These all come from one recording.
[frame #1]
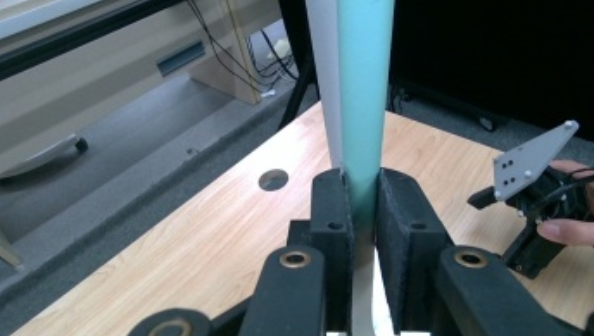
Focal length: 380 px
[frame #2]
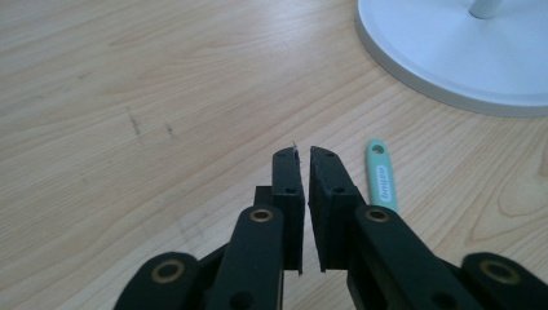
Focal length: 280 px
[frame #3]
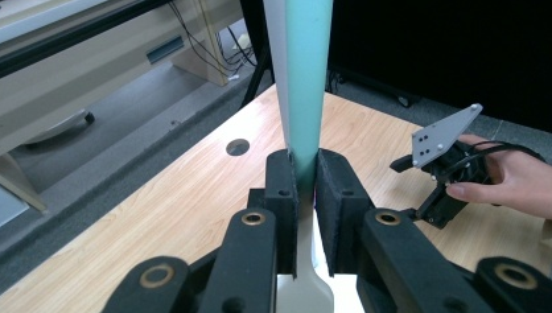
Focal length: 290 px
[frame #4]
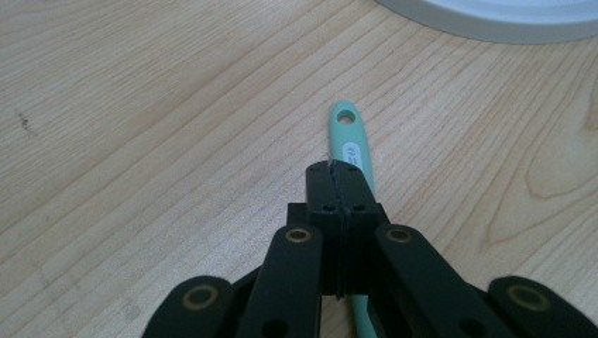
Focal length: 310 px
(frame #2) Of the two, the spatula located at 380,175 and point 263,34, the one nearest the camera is the spatula located at 380,175.
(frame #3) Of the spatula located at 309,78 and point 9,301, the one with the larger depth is point 9,301.
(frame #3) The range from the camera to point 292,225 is 0.08 meters.
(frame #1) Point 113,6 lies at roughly 1.31 meters from the camera.
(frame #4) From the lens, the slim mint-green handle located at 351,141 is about 0.12 meters away.
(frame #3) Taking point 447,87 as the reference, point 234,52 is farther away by 0.64 meters.
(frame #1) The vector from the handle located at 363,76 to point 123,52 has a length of 1.51 meters.
